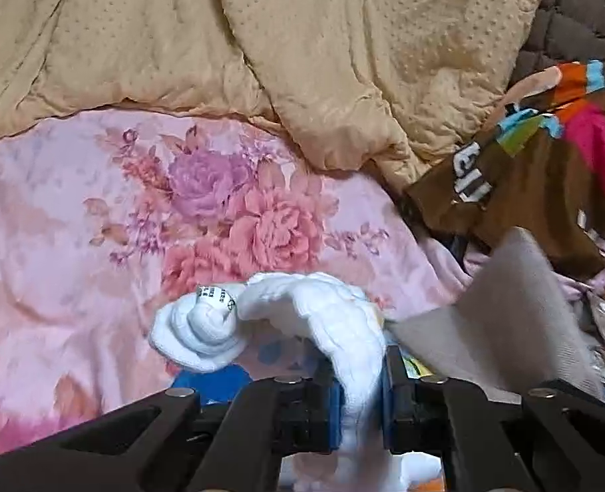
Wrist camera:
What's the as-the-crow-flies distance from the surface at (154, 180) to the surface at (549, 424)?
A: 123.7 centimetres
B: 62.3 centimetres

B

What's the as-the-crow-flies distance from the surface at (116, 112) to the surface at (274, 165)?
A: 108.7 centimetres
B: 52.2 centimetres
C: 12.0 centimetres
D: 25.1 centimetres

D

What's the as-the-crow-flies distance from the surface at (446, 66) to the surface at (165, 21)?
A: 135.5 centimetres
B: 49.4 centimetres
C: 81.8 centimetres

B

